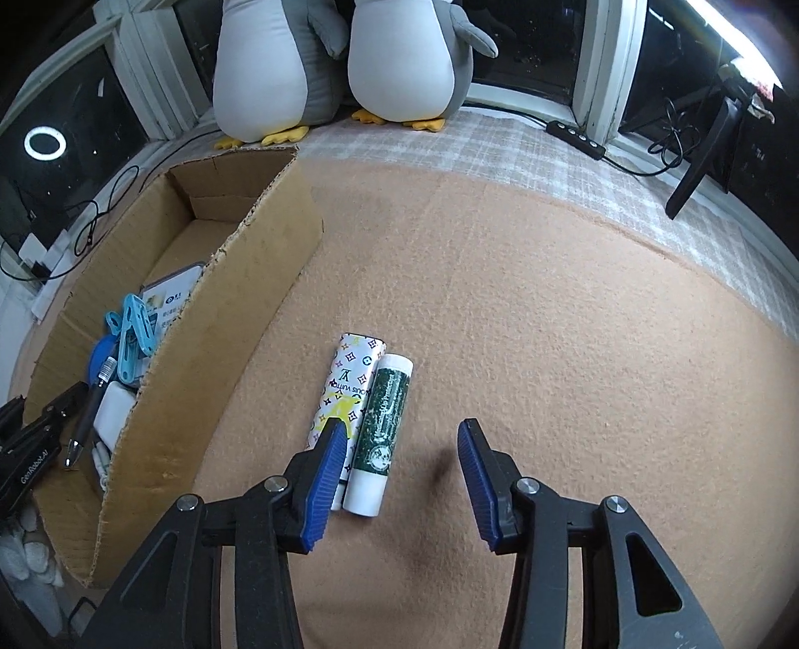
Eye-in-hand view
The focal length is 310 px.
**If this photo were rotated 180 degrees, which side would the cardboard box at [209, 208] be on, right or left?**
right

**To drag the cardboard box at [209, 208] toward the centre of the photo, which way should it be pulled, left or right?**
right

